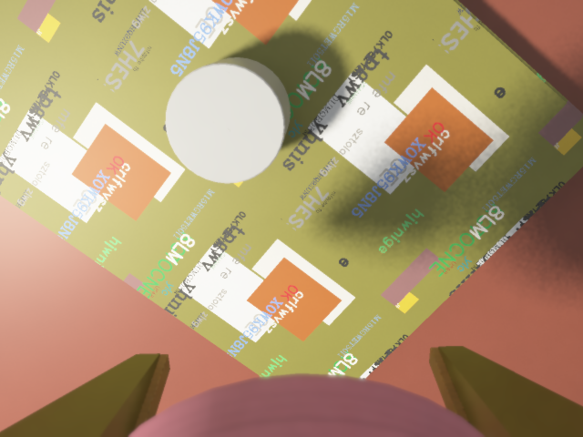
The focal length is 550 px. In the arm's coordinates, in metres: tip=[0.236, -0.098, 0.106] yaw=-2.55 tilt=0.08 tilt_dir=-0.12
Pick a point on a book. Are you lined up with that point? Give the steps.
Book: at (292, 241)
Spot straight below the gripper: (306, 262)
Gap right in the image ≈ -0.004 m
Gap up in the image ≈ 0.008 m
Image right, in the arm's axes = (cos(yaw), sin(yaw)) = (cos(-2.55), sin(-2.55)) = (-0.830, -0.558)
Image up, in the arm's axes = (-sin(yaw), cos(yaw)) = (0.558, -0.830)
Move = gap right × image right + gap up × image up = -0.004 × (-0.830, -0.558) + 0.008 × (0.558, -0.830) = (0.008, -0.004) m
Goal = tip + move = (0.236, -0.098) + (0.008, -0.004) = (0.244, -0.102) m
Length of the move = √(0.008² + (-0.004)²) = 0.009 m
Lined up (within 0.02 m)? 0.009 < 0.02, so yes
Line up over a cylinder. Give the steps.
Cylinder: at (228, 119)
Spot straight below the gripper: (306, 262)
Gap right in the image ≈ -0.021 m
Gap up in the image ≈ 0.057 m
Image right, in the arm's axes = (cos(yaw), sin(yaw)) = (cos(-2.55), sin(-2.55)) = (-0.830, -0.558)
Image up, in the arm's axes = (-sin(yaw), cos(yaw)) = (0.558, -0.830)
Move = gap right × image right + gap up × image up = -0.021 × (-0.830, -0.558) + 0.057 × (0.558, -0.830) = (0.049, -0.036) m
Goal = tip + move = (0.236, -0.098) + (0.049, -0.036) = (0.285, -0.134) m
Length of the move = √(0.049² + (-0.036)²) = 0.061 m
Lined up before moving (within 0.02 m)? 0.061 ≥ 0.02, so no
